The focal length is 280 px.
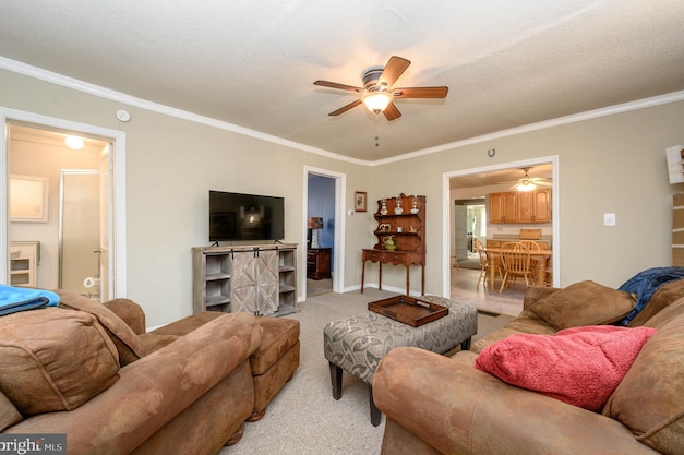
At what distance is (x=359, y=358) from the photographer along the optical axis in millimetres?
1654

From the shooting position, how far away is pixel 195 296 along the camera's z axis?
10.3ft

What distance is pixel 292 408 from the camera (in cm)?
179

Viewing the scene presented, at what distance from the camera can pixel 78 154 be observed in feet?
13.0

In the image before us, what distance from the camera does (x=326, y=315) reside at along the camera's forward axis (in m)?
3.62

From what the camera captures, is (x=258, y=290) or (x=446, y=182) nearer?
(x=258, y=290)

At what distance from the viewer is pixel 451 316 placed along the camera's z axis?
81.9 inches

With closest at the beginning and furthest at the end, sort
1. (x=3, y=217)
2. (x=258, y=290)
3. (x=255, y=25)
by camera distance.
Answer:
(x=255, y=25), (x=3, y=217), (x=258, y=290)

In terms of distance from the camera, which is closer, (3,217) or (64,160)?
(3,217)

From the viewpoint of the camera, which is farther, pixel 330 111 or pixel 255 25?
pixel 330 111

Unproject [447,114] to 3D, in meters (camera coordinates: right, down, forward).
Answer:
(1.17, -1.26, 3.12)

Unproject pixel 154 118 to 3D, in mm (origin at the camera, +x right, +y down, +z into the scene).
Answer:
(-1986, -1153, 2952)

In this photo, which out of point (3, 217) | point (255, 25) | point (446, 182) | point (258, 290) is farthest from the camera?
point (446, 182)

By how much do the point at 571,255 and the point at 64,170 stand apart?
6.48 m

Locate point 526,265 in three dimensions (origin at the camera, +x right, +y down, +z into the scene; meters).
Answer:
(3.00, 0.62, 4.59)

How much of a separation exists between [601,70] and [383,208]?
10.6 feet

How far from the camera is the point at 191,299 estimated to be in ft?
10.6

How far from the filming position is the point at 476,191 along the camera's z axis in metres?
7.84

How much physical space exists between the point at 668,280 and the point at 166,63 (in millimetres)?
3819

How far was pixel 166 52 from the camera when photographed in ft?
6.75

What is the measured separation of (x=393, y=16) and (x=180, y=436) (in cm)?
236

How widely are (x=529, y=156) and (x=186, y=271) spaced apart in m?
4.34

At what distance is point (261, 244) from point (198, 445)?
273 centimetres
